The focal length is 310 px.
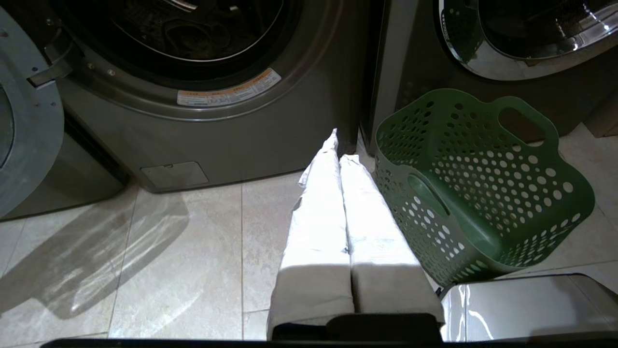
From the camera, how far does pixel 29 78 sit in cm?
51.1

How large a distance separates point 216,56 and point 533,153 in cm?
76.6

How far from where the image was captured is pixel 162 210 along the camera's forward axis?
0.935 metres

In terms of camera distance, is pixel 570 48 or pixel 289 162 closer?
pixel 570 48

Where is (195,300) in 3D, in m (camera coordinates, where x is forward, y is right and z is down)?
(0.791, -0.284, 0.309)

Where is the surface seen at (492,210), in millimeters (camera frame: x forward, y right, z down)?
(792, 468, 82)

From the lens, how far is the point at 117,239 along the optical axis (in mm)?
890

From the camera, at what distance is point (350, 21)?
611mm

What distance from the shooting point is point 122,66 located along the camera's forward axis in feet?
2.035

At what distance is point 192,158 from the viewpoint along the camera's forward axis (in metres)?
0.833

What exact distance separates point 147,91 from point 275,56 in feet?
0.924

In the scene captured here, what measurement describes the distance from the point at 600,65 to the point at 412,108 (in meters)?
0.467

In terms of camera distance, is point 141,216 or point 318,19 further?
point 141,216

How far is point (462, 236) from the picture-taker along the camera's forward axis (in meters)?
0.530

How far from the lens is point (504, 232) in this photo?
0.782 meters

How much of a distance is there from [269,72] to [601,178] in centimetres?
98.5

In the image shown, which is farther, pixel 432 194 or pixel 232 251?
pixel 232 251

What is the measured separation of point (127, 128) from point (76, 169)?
0.808ft

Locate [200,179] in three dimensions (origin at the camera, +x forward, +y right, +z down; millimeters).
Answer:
(915, -314, 4)

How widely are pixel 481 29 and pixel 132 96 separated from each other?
71.9 cm

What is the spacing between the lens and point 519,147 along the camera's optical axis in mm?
665
